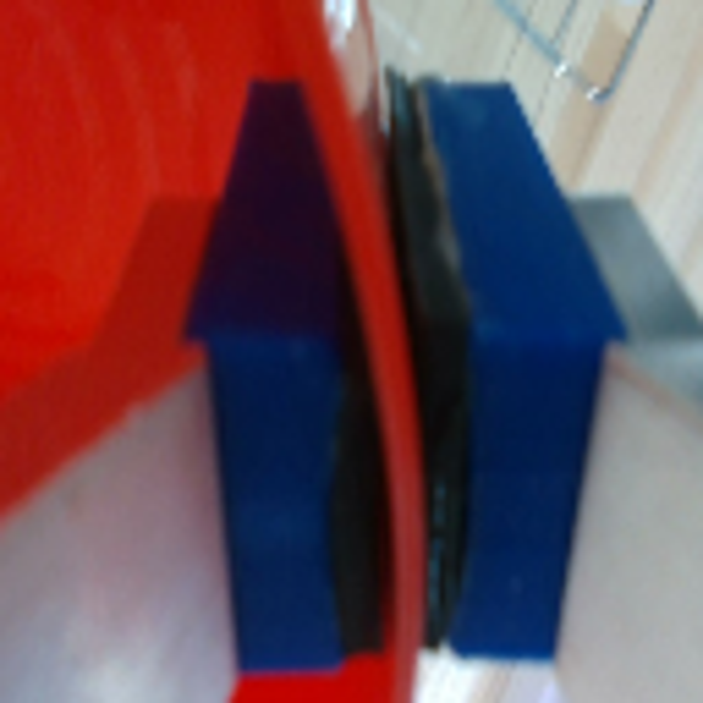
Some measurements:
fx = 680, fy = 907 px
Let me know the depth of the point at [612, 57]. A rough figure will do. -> 42 centimetres
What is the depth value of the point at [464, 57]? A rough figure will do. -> 39 centimetres
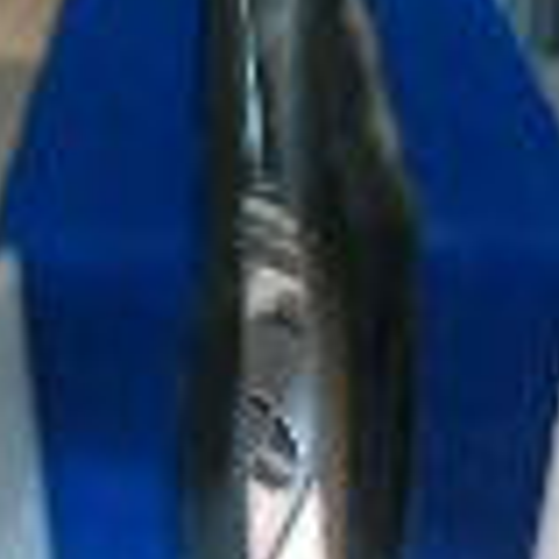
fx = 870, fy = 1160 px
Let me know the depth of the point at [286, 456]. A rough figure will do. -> 27 centimetres
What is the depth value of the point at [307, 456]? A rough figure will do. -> 27 centimetres
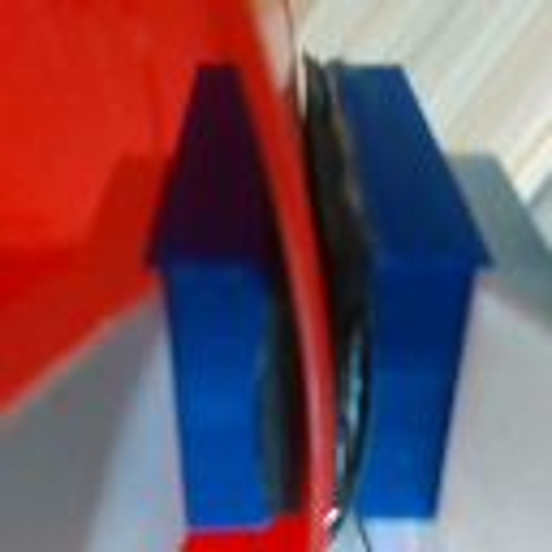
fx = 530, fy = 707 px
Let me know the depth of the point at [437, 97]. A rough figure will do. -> 47 centimetres
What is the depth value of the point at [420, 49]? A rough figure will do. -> 44 centimetres
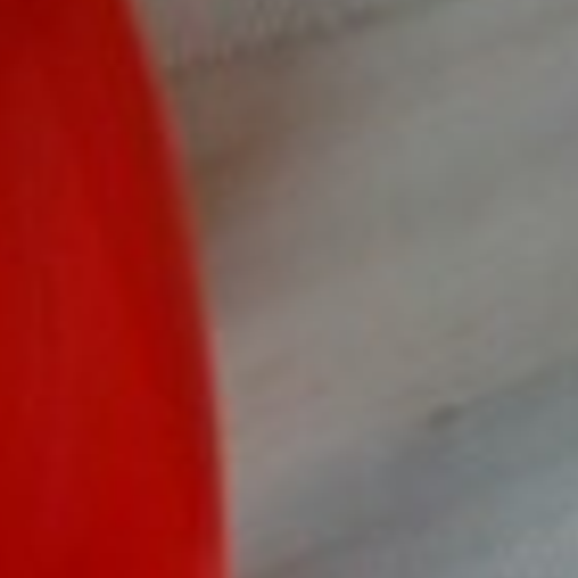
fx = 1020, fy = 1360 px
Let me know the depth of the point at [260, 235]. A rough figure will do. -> 9 centimetres
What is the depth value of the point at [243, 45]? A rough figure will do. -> 8 centimetres
